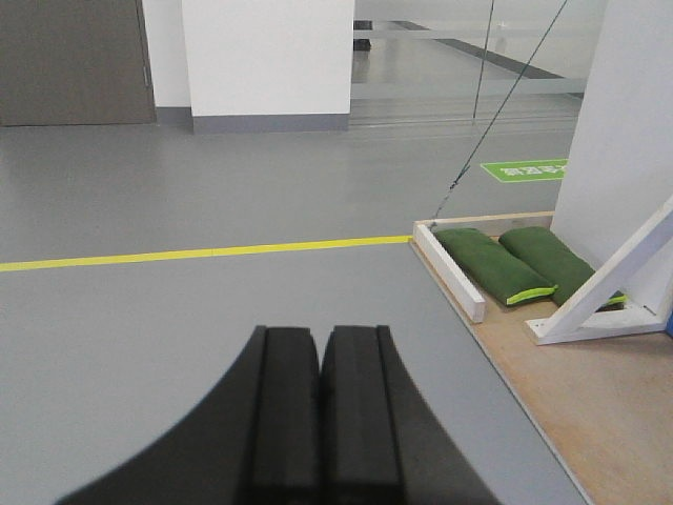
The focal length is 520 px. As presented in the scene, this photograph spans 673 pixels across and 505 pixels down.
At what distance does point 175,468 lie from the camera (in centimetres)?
8.6

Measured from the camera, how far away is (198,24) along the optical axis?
2.819 m

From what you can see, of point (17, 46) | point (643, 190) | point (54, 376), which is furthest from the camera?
point (17, 46)

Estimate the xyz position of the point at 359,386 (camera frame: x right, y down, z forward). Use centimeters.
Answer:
(0.8, 3.3, 11.1)

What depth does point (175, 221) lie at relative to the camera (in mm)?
2089

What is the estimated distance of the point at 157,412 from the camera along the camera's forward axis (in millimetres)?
1223

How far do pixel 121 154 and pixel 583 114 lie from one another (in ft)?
7.154

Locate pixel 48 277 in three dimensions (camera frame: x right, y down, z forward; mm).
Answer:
(-904, 152, 1726)

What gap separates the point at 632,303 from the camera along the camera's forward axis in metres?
1.576

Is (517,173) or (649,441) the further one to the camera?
(517,173)

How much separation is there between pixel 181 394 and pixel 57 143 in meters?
2.165

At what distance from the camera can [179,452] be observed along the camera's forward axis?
0.297ft

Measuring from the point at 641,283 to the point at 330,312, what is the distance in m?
0.927

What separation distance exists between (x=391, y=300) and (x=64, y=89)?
2.487 meters

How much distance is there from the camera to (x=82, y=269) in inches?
69.39

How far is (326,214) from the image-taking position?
2170mm

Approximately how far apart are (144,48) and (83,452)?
2516 mm

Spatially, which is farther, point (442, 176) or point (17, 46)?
point (17, 46)

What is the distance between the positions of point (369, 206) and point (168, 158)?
1.145 m

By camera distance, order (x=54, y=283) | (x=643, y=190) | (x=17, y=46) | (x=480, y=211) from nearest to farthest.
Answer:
(x=643, y=190)
(x=54, y=283)
(x=480, y=211)
(x=17, y=46)

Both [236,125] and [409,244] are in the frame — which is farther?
[236,125]

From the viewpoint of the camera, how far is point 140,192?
2.340 metres

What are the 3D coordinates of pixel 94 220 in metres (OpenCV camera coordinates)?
(-0.915, -0.043, 2.088)
